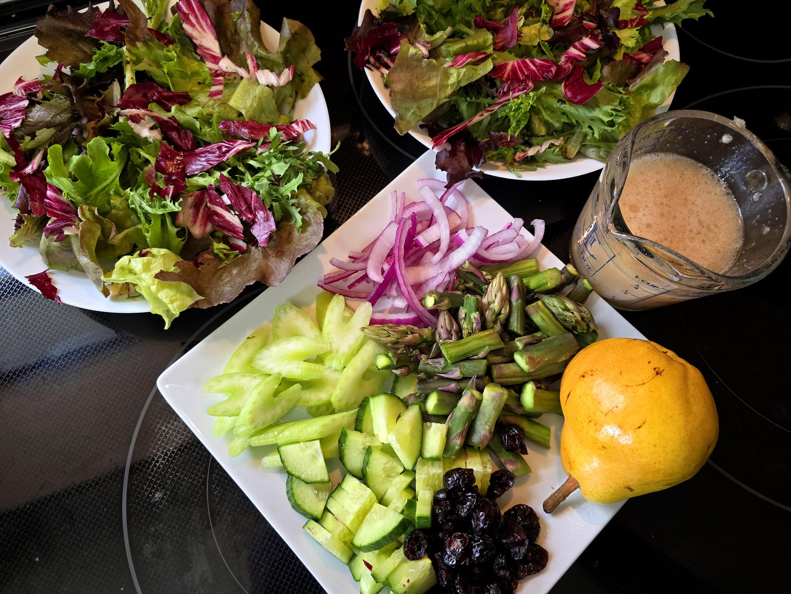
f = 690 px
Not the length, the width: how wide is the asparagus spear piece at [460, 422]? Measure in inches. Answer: 0.5 inches
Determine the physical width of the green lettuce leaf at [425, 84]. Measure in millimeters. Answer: 43 millimeters
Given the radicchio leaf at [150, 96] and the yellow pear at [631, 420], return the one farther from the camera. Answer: the radicchio leaf
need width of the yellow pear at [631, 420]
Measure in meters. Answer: 0.085 meters
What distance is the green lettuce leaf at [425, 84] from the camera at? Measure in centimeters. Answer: 39.4 centimeters
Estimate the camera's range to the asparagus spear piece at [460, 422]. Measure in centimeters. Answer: 38.1 centimeters
